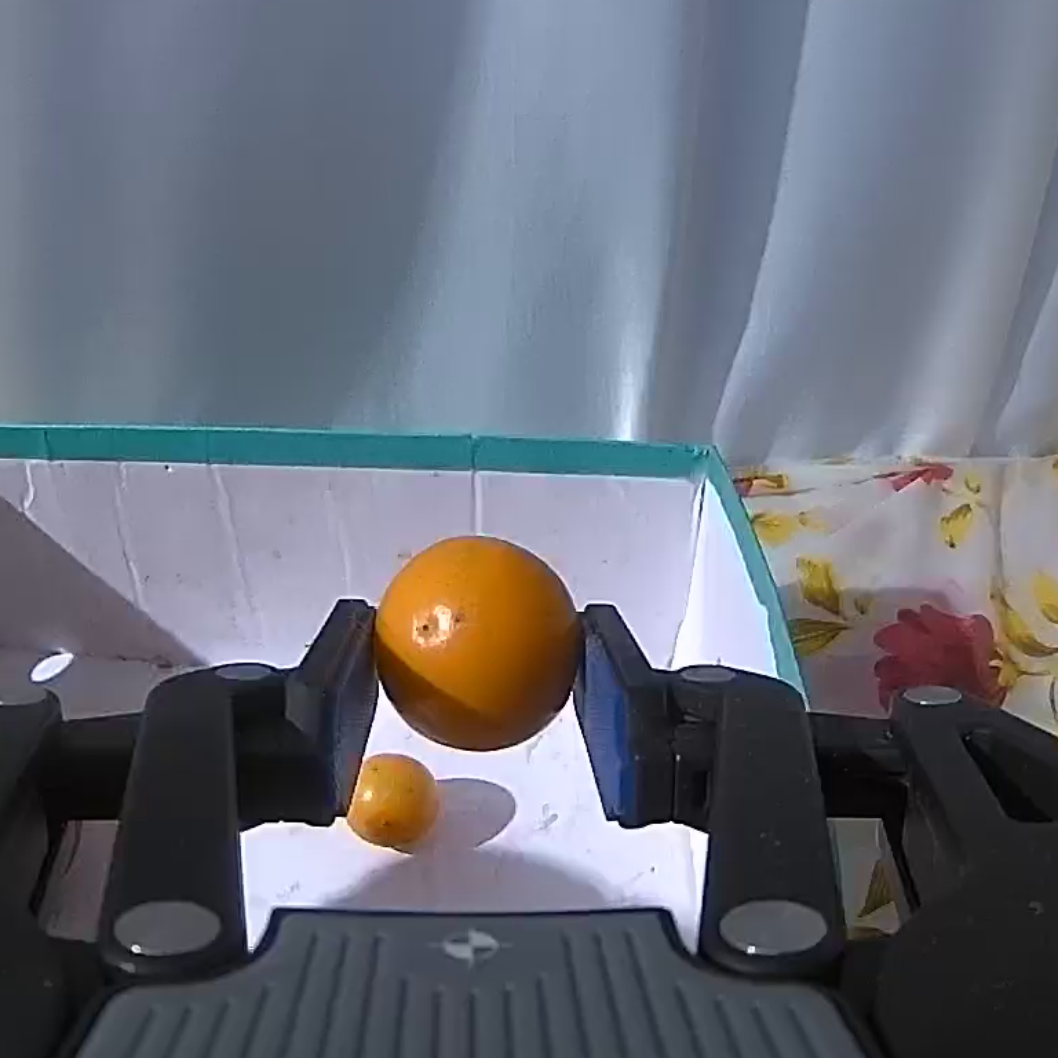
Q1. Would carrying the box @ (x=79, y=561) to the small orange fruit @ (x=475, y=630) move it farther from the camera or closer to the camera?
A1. closer

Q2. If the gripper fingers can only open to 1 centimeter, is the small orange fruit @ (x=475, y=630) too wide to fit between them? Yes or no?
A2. Yes

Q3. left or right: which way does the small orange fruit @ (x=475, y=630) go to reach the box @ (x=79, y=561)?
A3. left

